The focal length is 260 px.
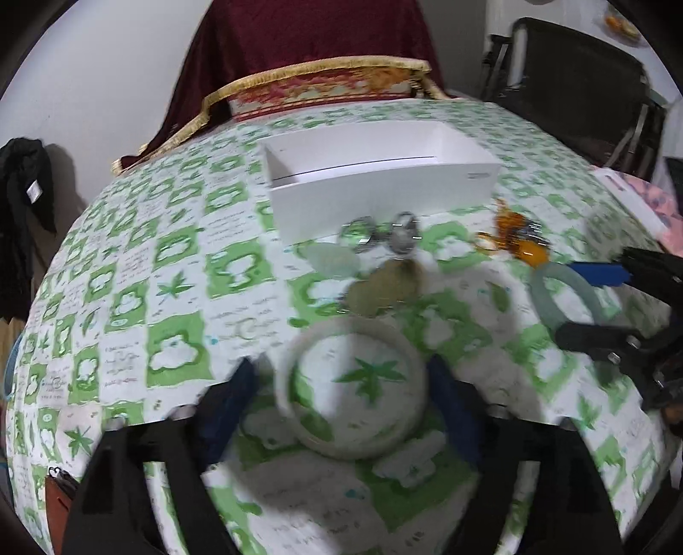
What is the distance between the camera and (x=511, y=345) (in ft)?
0.393

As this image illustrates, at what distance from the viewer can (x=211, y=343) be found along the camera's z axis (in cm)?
12.7

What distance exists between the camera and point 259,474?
87 mm

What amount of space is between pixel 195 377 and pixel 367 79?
0.607m

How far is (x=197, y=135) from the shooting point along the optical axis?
404mm

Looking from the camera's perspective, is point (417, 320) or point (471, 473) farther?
point (417, 320)

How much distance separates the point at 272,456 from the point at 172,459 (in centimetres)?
5.2

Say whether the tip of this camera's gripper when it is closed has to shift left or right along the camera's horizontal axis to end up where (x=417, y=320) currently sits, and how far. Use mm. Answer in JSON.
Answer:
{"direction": "right", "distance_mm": 40}

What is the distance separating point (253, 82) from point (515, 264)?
1.743 feet

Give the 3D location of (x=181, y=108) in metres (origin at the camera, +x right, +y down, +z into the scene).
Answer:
(-0.317, -0.359, 0.347)

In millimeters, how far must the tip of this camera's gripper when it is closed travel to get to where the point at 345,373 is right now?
13

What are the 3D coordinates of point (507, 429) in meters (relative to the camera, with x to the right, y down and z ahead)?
(0.051, 0.042, 0.060)

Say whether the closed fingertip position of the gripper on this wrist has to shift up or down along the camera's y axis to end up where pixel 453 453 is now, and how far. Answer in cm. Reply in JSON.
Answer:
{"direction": "down", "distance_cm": 3.5}

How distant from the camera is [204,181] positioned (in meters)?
0.243

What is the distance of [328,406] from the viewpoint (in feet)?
0.354

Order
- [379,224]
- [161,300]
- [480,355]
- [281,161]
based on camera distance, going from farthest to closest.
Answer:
[281,161] > [379,224] > [161,300] > [480,355]

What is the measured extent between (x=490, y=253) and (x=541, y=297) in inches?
1.94

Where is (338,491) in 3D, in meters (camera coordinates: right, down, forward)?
(-0.002, 0.081, 0.083)

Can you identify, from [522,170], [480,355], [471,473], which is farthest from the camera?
[522,170]

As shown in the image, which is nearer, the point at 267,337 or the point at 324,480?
the point at 324,480

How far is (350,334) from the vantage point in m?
0.131

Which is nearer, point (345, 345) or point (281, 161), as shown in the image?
point (345, 345)

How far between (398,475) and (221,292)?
0.446 ft

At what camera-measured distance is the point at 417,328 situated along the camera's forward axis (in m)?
0.131

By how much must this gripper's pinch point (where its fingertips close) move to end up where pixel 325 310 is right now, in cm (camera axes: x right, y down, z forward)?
(-0.9, -2.4, 0.9)

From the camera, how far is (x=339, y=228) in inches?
6.98

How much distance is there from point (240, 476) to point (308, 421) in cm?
4.1
